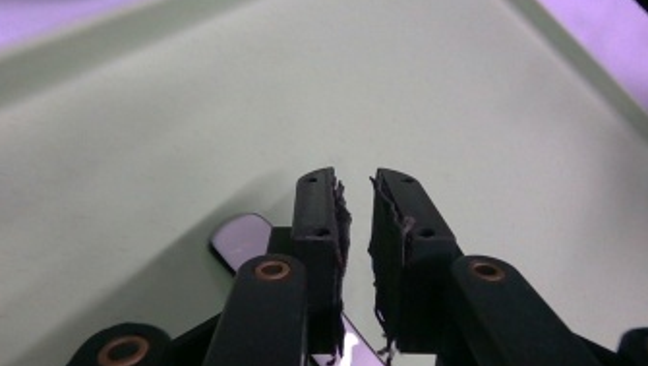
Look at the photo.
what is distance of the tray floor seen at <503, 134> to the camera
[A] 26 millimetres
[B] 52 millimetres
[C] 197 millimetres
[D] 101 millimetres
[C]
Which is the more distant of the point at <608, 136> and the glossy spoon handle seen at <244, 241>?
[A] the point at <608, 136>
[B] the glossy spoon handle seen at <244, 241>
[A]
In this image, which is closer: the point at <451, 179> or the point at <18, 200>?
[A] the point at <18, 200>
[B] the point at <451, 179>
[A]
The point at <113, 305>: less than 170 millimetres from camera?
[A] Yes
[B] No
[A]
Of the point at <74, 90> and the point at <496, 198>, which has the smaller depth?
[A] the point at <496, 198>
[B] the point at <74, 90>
[B]
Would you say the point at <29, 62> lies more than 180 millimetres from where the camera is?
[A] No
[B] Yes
[A]
